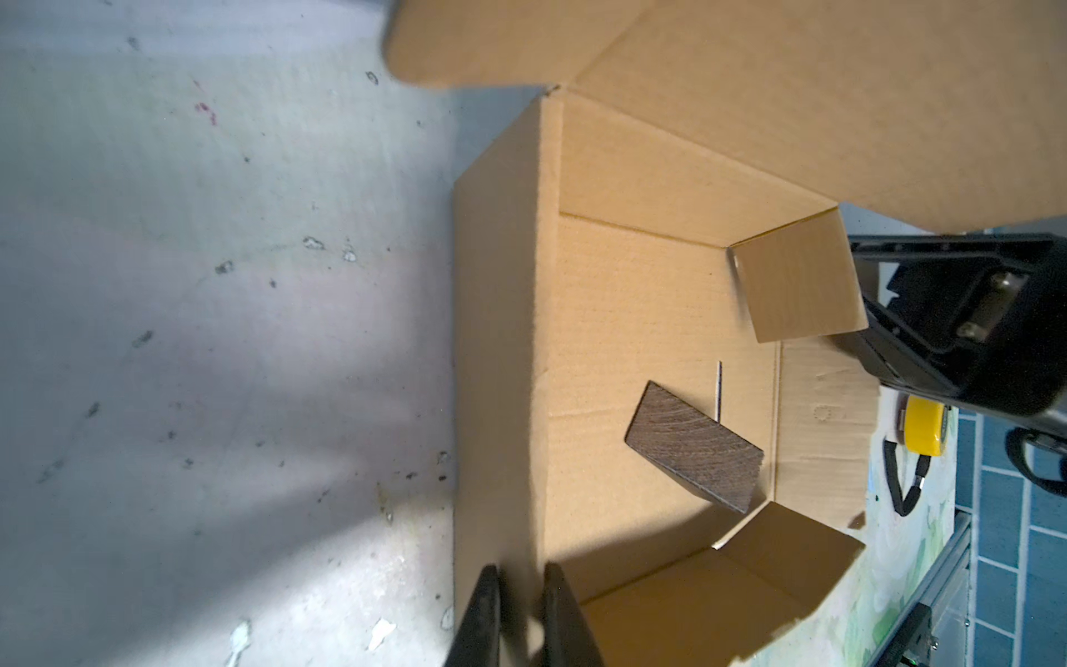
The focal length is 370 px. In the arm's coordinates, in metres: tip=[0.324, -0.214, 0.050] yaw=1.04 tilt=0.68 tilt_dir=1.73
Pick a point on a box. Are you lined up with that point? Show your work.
Box: at (653, 255)
Where the gripper would land if lowered vertically: (468, 534)
Error right in the picture ≈ 0.086 m
Error up in the picture ≈ 0.089 m
Picture right, in the arm's axes = (cos(yaw), sin(yaw)) = (cos(1.04), sin(1.04)) = (0.506, 0.862)
Picture up, in the arm's axes = (-sin(yaw), cos(yaw)) = (-0.862, 0.506)
Move = error right × picture right + error up × picture up = 0.086 × (0.506, 0.862) + 0.089 × (-0.862, 0.506) = (-0.033, 0.119) m
New position = tip + move = (0.324, -0.214) + (-0.033, 0.119) = (0.291, -0.095) m
Length of the move = √((-0.033)² + 0.119²) = 0.123 m
Lined up (within 0.02 m)? 0.123 ≥ 0.02, so no
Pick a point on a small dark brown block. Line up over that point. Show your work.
Small dark brown block: at (672, 434)
Where the gripper would land if lowered vertically: (468, 534)
Error right in the picture ≈ 0.097 m
Error up in the picture ≈ 0.016 m
Picture right, in the arm's axes = (cos(yaw), sin(yaw)) = (cos(1.04), sin(1.04)) = (0.506, 0.862)
Picture up, in the arm's axes = (-sin(yaw), cos(yaw)) = (-0.862, 0.506)
Move = error right × picture right + error up × picture up = 0.097 × (0.506, 0.862) + 0.016 × (-0.862, 0.506) = (0.035, 0.092) m
New position = tip + move = (0.324, -0.214) + (0.035, 0.092) = (0.359, -0.122) m
Length of the move = √(0.035² + 0.092²) = 0.098 m
Lined up to begin with (within 0.02 m)? 0.098 ≥ 0.02, so no
